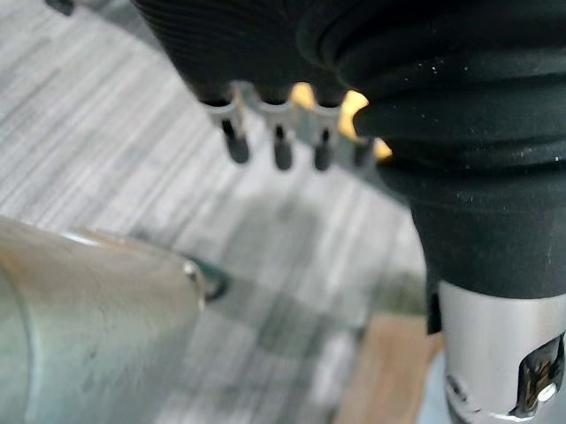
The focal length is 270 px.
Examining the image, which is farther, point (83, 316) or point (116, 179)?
point (116, 179)

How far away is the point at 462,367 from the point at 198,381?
0.46 m

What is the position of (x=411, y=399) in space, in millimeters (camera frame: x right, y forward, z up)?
(167, 371, -249)

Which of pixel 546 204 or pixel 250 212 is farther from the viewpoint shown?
pixel 250 212

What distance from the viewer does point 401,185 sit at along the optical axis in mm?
62

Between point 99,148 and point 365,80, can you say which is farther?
point 99,148

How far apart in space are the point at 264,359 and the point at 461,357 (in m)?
0.45

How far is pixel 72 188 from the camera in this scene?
1.491ft

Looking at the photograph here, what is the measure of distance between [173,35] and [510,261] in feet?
0.33

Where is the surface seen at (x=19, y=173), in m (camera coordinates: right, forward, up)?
(-0.454, 0.440, 0.079)

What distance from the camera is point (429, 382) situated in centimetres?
36.4

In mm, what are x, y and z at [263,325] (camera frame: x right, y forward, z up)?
(-50, 477, -188)

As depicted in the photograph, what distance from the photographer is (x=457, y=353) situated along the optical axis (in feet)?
0.24

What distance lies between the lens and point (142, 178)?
483 millimetres

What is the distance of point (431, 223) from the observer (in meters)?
0.06

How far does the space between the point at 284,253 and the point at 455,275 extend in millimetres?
459

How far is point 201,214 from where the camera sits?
0.49 metres

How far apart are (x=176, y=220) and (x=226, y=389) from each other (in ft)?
0.98

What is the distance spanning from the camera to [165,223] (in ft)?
1.55

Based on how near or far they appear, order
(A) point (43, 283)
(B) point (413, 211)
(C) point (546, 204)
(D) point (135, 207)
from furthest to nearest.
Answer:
(D) point (135, 207) → (A) point (43, 283) → (B) point (413, 211) → (C) point (546, 204)

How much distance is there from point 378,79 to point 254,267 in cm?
46.3

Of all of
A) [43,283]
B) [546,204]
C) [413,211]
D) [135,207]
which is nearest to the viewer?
[546,204]

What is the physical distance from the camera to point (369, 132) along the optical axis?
0.07 metres
